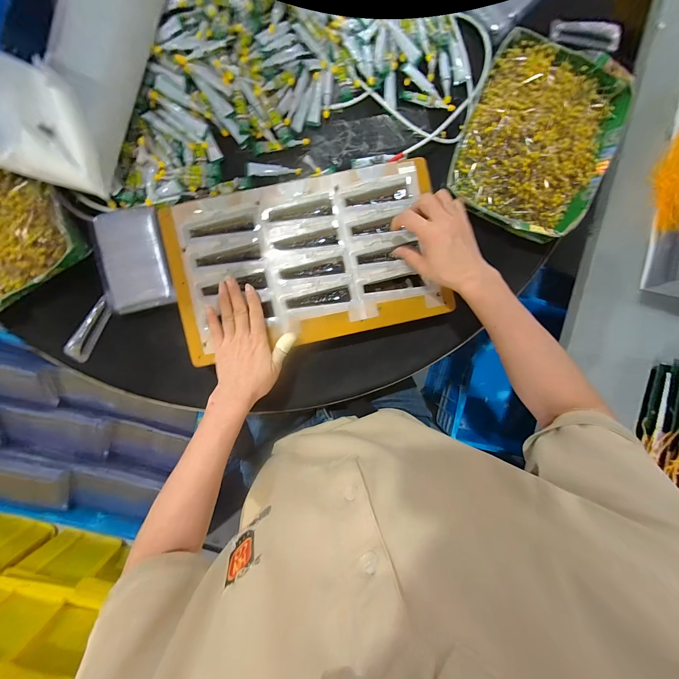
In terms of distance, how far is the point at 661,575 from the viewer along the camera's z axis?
152mm

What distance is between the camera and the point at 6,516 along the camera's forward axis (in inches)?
24.21

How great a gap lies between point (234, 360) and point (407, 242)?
0.948 feet

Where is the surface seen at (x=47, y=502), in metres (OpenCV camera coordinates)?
(-0.627, 0.350, 0.619)

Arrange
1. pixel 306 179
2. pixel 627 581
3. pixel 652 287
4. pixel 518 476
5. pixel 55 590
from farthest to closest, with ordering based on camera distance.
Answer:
pixel 55 590, pixel 652 287, pixel 306 179, pixel 518 476, pixel 627 581

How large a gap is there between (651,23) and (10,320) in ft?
3.763

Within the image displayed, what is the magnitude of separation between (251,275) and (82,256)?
0.257 m

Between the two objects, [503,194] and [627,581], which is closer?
[627,581]

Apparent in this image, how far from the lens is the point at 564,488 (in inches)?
9.32

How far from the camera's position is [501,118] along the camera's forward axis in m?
0.429

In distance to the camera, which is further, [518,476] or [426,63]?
[426,63]

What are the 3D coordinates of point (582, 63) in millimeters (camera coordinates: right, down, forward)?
(352, -400, 418)

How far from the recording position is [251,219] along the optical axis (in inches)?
16.22

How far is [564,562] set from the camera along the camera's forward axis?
17.3 centimetres

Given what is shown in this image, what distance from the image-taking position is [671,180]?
1.509 feet

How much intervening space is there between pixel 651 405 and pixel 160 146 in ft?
2.846

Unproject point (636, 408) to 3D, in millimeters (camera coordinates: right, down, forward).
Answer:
(495, 114, 481)

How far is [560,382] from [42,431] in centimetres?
93.3

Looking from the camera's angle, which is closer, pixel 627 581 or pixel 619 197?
pixel 627 581

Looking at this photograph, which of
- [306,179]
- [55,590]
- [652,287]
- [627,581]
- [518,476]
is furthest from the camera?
[55,590]

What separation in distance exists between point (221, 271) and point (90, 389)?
463 mm

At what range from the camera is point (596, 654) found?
134mm

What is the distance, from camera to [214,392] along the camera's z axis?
357 millimetres
